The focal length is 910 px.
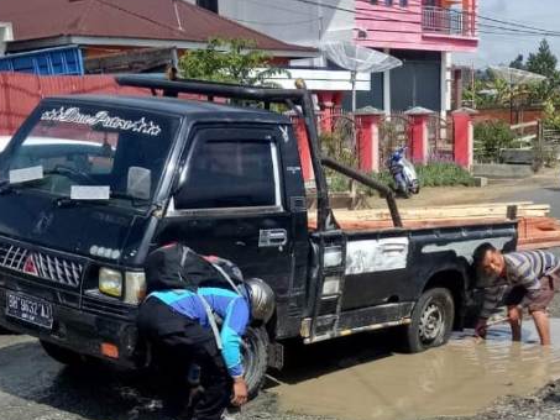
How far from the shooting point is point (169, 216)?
5.15m

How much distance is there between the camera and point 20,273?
18.0 feet

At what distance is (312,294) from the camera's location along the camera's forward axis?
6.09 meters

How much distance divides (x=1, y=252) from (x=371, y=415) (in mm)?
2538

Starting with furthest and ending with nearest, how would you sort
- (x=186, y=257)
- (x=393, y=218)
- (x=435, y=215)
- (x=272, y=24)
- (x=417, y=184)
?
(x=272, y=24)
(x=417, y=184)
(x=435, y=215)
(x=393, y=218)
(x=186, y=257)

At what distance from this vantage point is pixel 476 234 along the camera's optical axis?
7.67 meters

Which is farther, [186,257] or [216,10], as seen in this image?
[216,10]

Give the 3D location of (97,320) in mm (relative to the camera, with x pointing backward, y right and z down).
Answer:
(-5044, -1001, 606)

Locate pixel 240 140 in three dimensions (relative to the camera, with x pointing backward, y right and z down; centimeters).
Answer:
(-570, -25, -44)

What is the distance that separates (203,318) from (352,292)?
72.8 inches

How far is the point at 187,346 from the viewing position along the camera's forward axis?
4.89 meters

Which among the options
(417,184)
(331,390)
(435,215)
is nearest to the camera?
(331,390)

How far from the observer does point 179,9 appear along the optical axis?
23816 millimetres

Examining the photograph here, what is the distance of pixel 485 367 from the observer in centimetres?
717

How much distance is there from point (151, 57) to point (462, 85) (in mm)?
27810

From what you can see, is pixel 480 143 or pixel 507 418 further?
pixel 480 143

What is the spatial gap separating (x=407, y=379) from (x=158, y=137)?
2741mm

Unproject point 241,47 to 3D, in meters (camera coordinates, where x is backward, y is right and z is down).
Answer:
(-15.95, -0.67, -2.85)

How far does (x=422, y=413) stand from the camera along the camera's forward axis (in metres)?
5.99

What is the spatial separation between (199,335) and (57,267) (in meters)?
0.98

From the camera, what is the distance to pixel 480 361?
7343mm

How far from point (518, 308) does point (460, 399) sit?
1.71m

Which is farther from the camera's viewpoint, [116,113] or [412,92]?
[412,92]
